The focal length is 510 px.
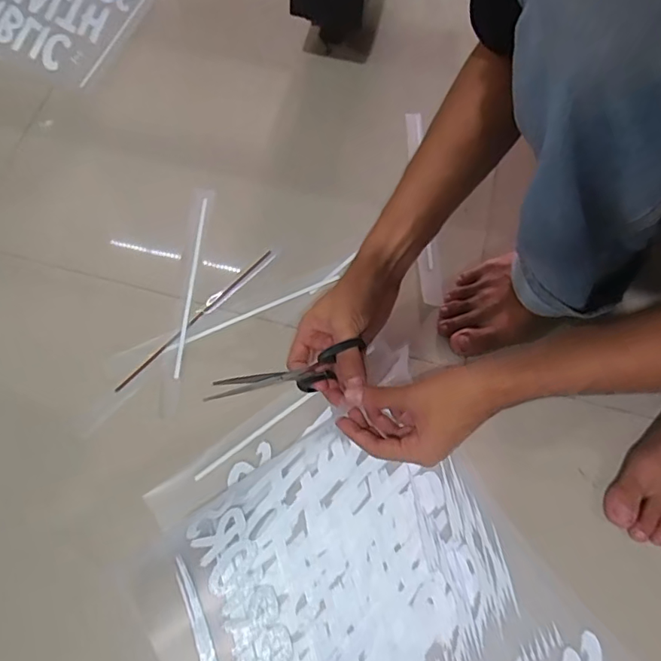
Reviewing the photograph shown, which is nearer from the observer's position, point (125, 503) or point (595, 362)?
point (595, 362)

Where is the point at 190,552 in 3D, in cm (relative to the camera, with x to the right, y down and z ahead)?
(-12.8, 20.3, 47.9)

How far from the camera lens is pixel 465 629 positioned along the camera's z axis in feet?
1.568

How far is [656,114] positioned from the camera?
24.8 cm

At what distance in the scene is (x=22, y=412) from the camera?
52.4cm

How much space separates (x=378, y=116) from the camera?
2.253 feet

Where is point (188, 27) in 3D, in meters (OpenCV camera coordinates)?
(-0.202, -0.432, 0.712)

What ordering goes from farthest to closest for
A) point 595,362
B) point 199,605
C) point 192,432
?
1. point 192,432
2. point 199,605
3. point 595,362

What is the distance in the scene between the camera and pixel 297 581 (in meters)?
0.486

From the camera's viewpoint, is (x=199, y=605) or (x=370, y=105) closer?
(x=199, y=605)

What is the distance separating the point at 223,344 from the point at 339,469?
183 millimetres

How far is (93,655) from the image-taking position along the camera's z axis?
1.584ft

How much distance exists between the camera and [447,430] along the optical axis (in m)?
0.429

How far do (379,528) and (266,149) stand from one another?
0.482 m

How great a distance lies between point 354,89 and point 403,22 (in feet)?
0.433

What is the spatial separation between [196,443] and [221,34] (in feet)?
1.866

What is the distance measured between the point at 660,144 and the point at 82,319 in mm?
546

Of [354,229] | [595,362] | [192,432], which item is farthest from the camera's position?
[354,229]

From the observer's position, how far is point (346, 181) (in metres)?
0.654

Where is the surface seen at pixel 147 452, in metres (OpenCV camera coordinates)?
(-0.189, 0.124, 0.534)

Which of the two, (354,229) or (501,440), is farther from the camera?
(354,229)

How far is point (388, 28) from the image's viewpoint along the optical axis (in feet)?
2.385

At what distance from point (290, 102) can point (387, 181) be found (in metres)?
0.188
